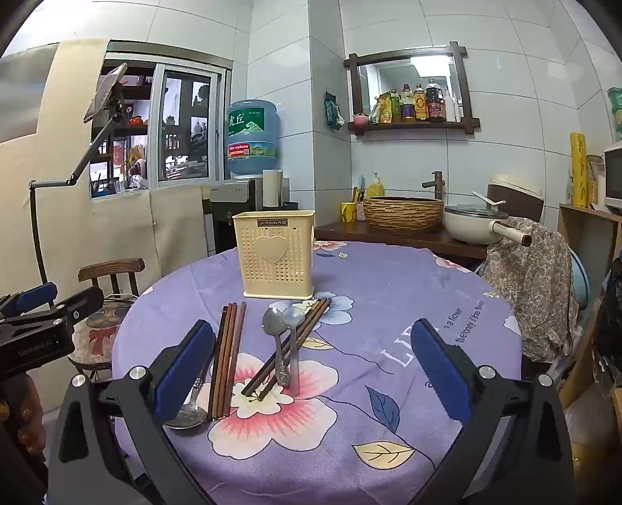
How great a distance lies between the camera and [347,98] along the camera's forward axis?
1300 mm

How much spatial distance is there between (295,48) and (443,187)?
3.681ft

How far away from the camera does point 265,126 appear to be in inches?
41.86

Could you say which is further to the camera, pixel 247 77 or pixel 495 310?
pixel 247 77

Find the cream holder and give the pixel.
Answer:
(274,254)

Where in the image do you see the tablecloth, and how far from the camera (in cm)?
(391, 303), 40.4 cm

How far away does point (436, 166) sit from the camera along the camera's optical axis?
1.143m

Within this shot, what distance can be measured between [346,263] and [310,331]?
0.317 meters

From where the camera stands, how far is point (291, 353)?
0.931 feet

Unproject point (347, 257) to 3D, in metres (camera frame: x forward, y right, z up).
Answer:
(0.682, 0.104, -0.013)

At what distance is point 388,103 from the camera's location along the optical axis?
112.0cm

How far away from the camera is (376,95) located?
4.002ft

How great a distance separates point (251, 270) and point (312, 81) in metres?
1.080

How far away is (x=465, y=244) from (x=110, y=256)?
1464 millimetres

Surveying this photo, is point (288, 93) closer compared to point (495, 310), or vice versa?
point (495, 310)

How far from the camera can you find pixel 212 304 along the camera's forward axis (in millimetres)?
420

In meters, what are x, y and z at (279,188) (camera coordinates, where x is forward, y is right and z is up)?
(1.050, -0.140, 0.282)

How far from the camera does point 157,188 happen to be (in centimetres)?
98.9

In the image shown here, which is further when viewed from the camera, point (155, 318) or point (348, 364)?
point (155, 318)
